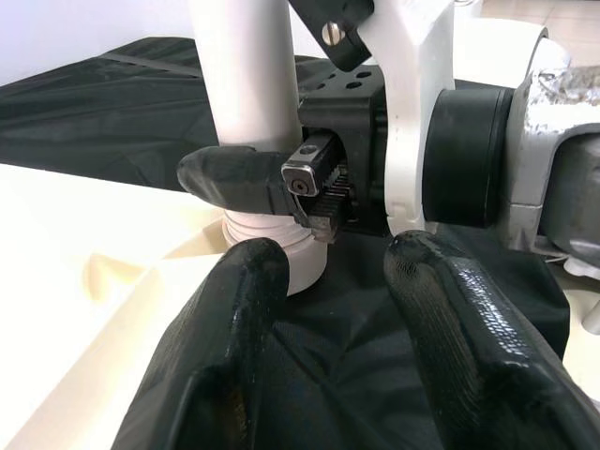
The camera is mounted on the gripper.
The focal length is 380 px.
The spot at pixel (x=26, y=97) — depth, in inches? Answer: 19.7 in.
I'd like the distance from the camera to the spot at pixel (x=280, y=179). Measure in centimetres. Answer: 12.8 cm.
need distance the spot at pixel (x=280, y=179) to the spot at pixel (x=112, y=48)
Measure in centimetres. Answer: 56.6 cm.
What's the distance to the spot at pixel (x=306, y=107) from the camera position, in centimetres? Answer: 12.5 cm.
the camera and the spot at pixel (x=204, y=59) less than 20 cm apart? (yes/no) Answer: Yes.
